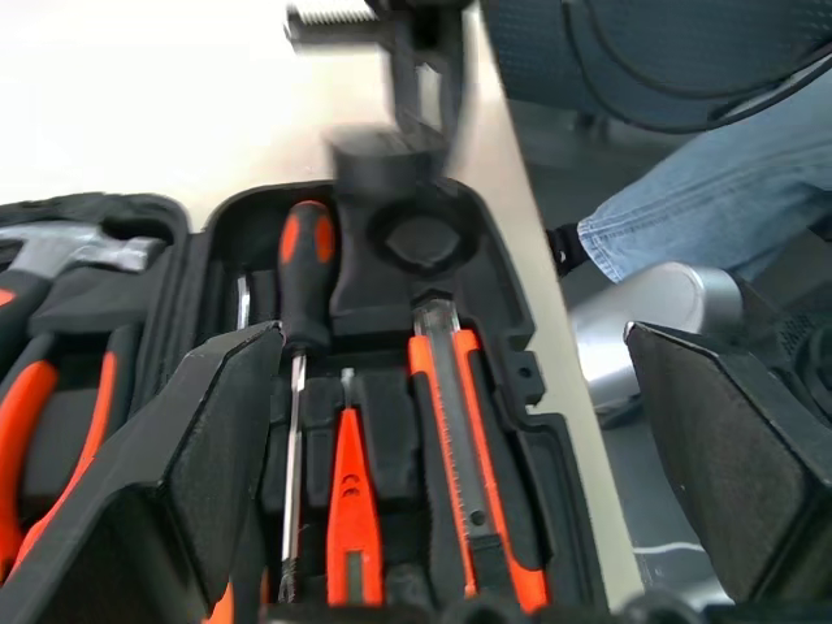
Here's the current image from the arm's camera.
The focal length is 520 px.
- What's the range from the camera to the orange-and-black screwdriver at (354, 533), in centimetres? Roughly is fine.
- 17 cm
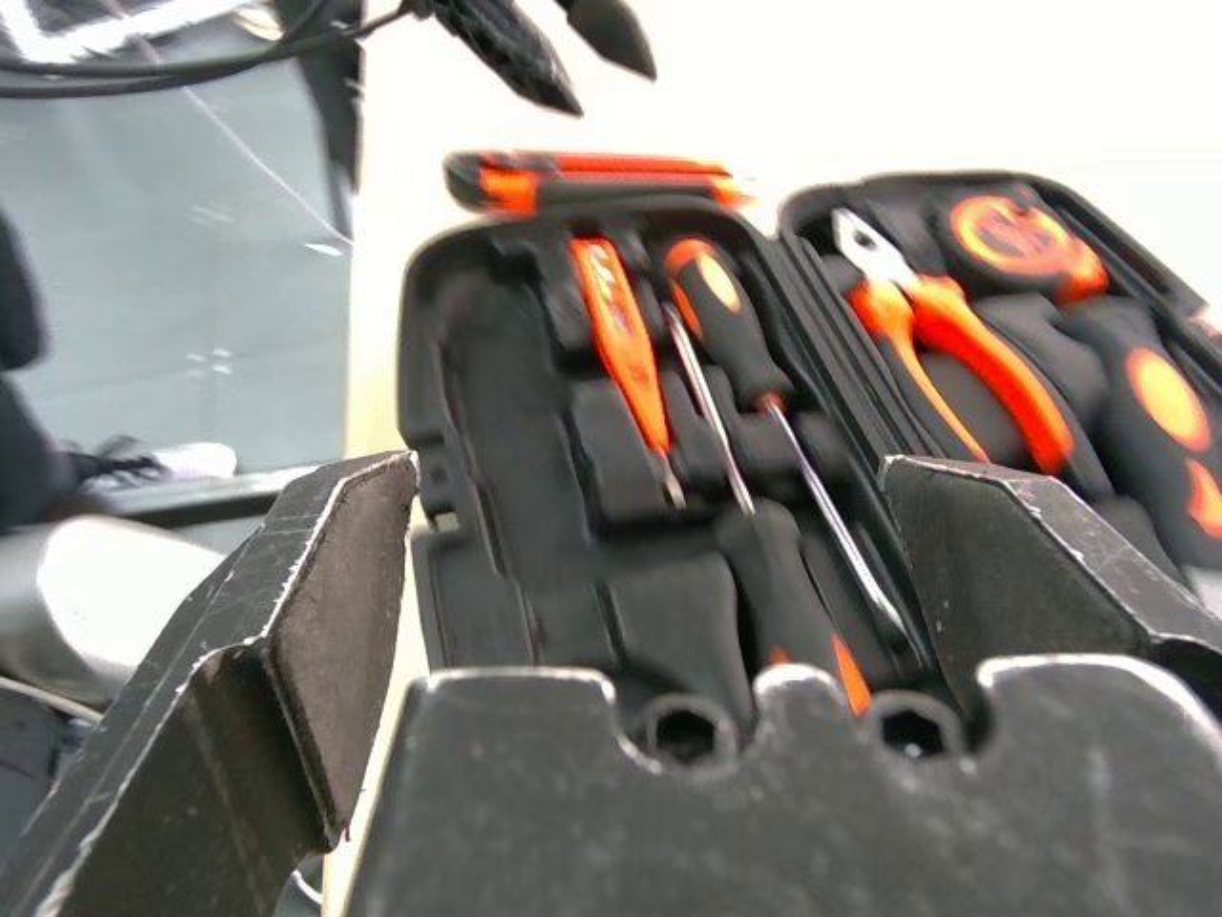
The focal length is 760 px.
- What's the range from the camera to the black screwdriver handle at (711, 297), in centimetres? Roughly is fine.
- 28 cm
